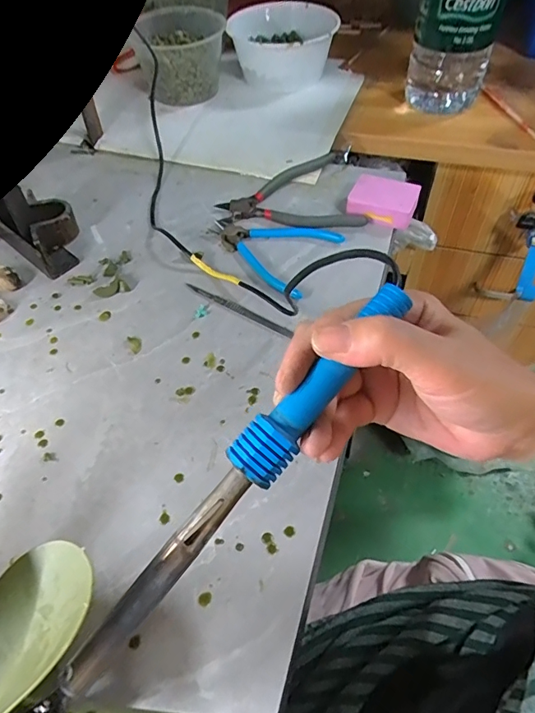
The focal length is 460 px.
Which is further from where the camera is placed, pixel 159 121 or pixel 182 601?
pixel 159 121

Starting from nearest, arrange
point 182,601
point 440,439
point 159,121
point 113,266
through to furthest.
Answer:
1. point 440,439
2. point 182,601
3. point 113,266
4. point 159,121

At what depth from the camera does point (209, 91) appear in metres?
0.719

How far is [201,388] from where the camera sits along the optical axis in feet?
1.364

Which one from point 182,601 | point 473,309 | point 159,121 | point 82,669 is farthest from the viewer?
point 473,309

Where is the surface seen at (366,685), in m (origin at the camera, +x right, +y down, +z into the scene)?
(0.075, 0.250, 0.353)

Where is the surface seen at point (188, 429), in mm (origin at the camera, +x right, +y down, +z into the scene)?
(-67, 62, 392)

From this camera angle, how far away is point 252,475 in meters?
0.201

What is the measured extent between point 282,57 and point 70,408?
602 mm

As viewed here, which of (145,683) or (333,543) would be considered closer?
(145,683)

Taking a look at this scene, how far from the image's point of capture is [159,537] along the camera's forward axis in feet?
1.120

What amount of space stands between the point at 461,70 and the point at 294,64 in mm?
274

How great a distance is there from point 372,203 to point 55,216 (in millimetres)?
368

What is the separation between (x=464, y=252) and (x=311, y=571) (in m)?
0.635

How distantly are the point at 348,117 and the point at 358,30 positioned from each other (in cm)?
37.0

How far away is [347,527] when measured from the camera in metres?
1.027

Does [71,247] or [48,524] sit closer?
[48,524]

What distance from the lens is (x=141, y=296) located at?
0.492m

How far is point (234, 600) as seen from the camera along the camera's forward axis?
0.312m

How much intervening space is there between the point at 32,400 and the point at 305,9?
781 millimetres

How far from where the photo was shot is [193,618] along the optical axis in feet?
1.013

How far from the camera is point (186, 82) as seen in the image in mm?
684

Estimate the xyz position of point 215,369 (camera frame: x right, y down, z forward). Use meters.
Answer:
(-0.048, 0.012, 0.427)
